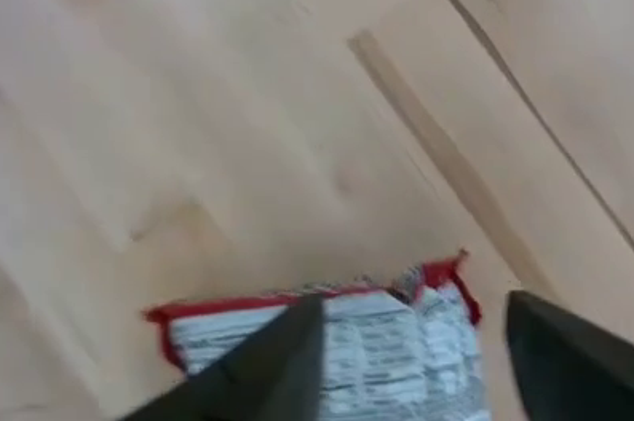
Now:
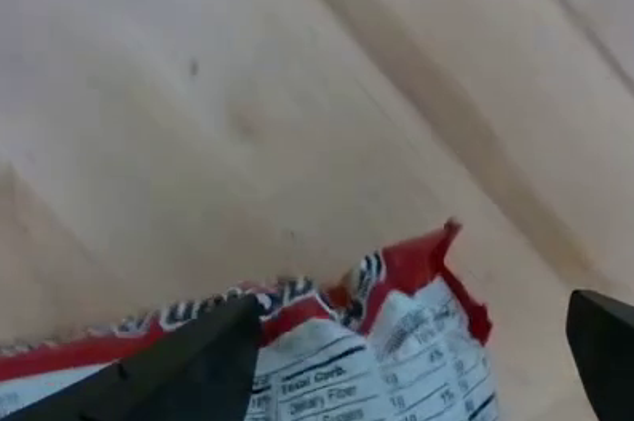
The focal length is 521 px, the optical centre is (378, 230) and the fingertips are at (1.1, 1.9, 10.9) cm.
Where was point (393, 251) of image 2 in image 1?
[427, 266]
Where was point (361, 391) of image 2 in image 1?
[405, 334]
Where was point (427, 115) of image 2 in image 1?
[454, 185]
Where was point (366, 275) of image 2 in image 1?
[410, 278]
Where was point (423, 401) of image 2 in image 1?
[439, 347]
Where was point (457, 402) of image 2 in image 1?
[457, 352]
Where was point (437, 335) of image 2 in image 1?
[450, 311]
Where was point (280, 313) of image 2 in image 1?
[357, 288]
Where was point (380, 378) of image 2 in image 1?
[416, 328]
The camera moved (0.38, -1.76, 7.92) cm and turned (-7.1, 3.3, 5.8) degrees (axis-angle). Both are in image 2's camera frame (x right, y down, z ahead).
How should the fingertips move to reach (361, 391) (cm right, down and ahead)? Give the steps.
In image 1: (405, 334)
Lens distortion: small
With the camera's turn undone = (405, 334) rotated by (7.1, -3.3, -5.8) degrees = (382, 266)
Parallax in y = 266 - 391 = -125 px
Pixels from centre = 266 - 230 = 36 px
Depth = (focal length × move down - pixels from centre × move ahead) / parallax = (521 × (-1.76) - 36 × 7.92) / (-125) = (-916.96 - 285.12) / (-125) = -1202.08 / (-125) = 9.6 cm
Right of the camera = (x - centre x) × depth / focal length = (361 - 378) × 9.6 / 521 = -0.3 cm
Down from the camera = (y - centre y) × depth / focal length = (391 - 230) × 9.6 / 521 = 3.0 cm
Offset = (right, down, depth) - fingertips = (-0.3, 3.0, 9.6) - (1.1, 1.9, 10.9) = (-1.4, 1.1, -1.3) cm
If I closed now, would that point be between the fingertips? yes
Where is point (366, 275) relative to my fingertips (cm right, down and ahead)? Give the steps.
In image 1: (410, 278)
Lens distortion: small
With the camera's turn undone = (410, 278) rotated by (7.1, -3.3, -5.8) degrees = (381, 211)
Parallax in y = 211 - 275 = -64 px
Pixels from centre = 211 - 230 = -19 px
Depth = (focal length × move down - pixels from centre × move ahead) / parallax = (521 × (-1.76) - (-19) × 7.92) / (-64) = (-916.96 - (-150.48)) / (-64) = -766.48 / (-64) = 12.0 cm
Right of the camera = (x - centre x) × depth / focal length = (366 - 378) × 12.0 / 521 = -0.3 cm
Down from the camera = (y - centre y) × depth / focal length = (275 - 230) × 12.0 / 521 = 1.0 cm
Offset = (right, down, depth) - fingertips = (-0.3, 1.0, 12.0) - (1.1, 1.9, 10.9) = (-1.4, -0.9, 1.1) cm
If I closed now, would that point be between the fingertips? maybe
